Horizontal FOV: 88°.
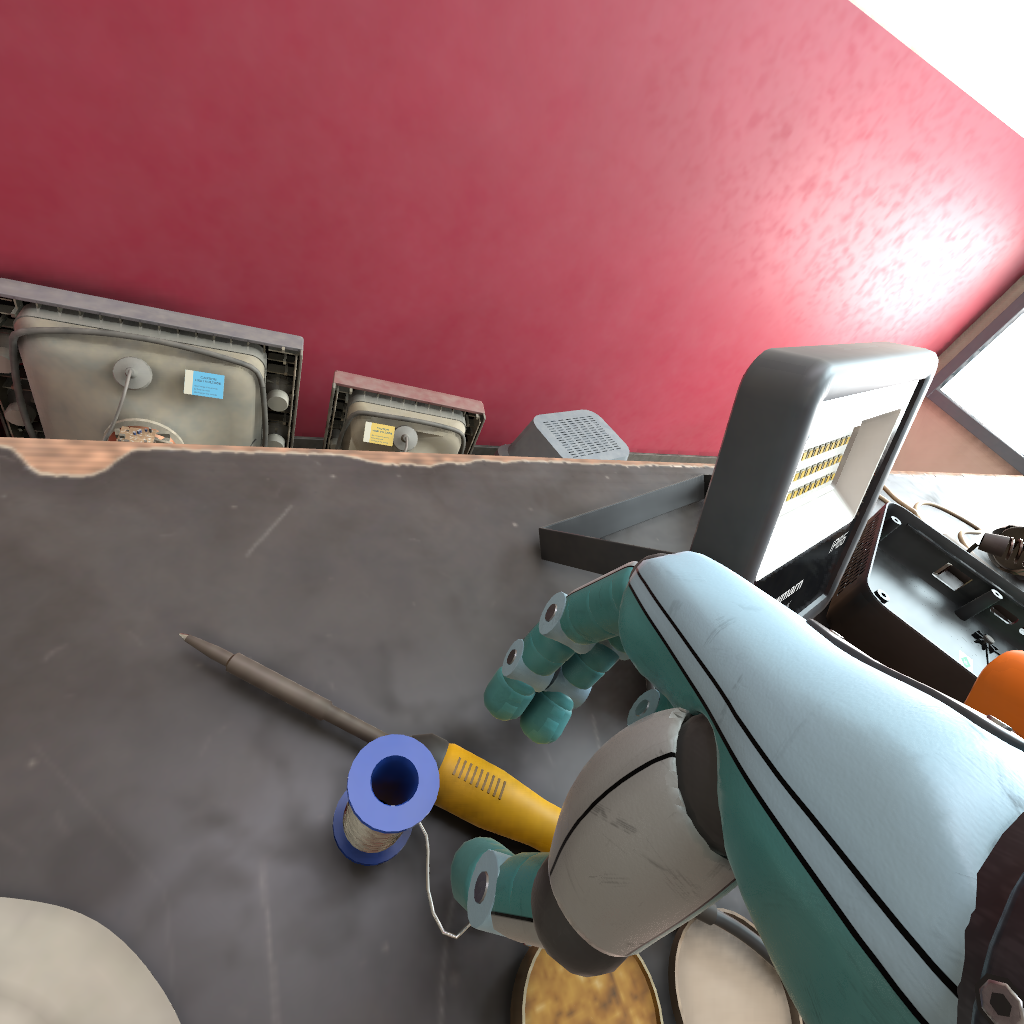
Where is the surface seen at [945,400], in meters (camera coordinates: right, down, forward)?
(1.565, -0.403, 1.919)

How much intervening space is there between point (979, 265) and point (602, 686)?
7.054 ft

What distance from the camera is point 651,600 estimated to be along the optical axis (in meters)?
0.122

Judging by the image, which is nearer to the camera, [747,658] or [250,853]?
[747,658]

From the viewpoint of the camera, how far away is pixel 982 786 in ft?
0.198

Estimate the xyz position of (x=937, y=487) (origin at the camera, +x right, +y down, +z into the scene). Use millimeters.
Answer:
(465, -27, 581)

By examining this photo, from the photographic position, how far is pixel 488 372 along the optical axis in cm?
131.9

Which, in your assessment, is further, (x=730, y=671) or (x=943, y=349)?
(x=943, y=349)

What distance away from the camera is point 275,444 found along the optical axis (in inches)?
42.65

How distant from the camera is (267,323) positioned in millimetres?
1043

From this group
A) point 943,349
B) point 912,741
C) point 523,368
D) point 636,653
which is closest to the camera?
point 912,741

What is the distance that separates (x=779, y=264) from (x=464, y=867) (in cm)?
158.9

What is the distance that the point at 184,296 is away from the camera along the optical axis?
0.956m

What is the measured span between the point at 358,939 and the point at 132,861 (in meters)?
0.068

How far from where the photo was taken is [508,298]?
1.180m

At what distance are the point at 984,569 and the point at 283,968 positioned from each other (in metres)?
0.493

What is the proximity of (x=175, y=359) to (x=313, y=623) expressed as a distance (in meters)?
0.881

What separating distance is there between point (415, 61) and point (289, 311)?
18.55 inches

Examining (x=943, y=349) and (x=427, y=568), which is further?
(x=943, y=349)

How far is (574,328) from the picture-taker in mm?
1304

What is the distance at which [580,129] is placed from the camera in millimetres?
966

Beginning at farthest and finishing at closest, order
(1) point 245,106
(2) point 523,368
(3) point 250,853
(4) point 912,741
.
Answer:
(2) point 523,368, (1) point 245,106, (3) point 250,853, (4) point 912,741

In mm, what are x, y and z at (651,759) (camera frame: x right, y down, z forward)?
(24, 42, 90)
